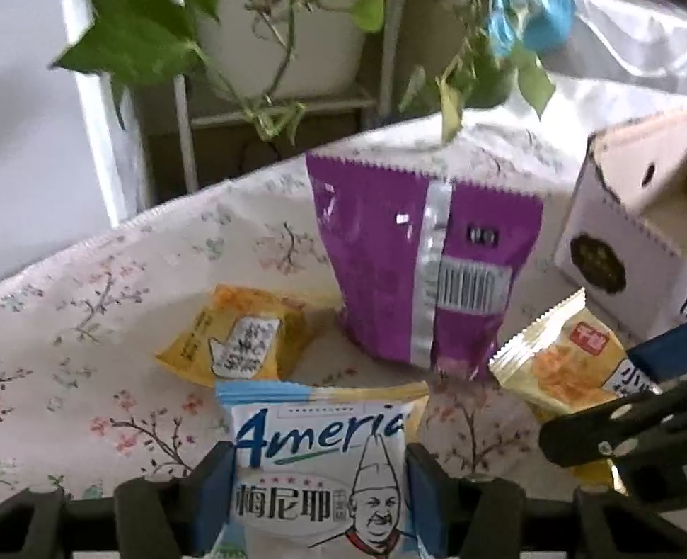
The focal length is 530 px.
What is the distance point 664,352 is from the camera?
17.8 centimetres

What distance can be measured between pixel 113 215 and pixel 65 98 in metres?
0.09

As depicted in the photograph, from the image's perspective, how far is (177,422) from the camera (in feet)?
0.71

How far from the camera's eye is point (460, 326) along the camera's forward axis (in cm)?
20.1

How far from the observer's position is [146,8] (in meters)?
0.22

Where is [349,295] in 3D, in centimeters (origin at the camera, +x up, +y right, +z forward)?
(-0.7, 0.3, 22.2)

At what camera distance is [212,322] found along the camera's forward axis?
0.799ft

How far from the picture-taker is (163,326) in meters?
0.26

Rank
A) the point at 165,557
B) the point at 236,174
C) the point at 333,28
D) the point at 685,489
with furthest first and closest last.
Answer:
the point at 236,174, the point at 333,28, the point at 685,489, the point at 165,557

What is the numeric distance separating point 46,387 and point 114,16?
0.18 metres

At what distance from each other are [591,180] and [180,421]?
237 millimetres

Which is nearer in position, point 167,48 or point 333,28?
point 167,48

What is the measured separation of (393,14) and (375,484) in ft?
1.72

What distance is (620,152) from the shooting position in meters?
0.27

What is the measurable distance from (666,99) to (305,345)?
584 millimetres

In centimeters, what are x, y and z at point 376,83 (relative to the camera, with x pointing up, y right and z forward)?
(23.7, 4.1, 60.9)

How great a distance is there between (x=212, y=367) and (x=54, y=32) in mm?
199

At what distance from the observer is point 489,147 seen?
44.2cm

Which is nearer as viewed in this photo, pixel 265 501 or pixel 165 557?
pixel 165 557

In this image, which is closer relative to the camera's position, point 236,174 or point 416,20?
point 416,20

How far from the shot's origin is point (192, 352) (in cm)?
23.3

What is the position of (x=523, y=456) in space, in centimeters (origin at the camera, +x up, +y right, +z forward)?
(-7.4, 7.8, 20.8)

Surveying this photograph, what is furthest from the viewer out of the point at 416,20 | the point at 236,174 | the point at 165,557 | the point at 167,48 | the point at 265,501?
the point at 236,174
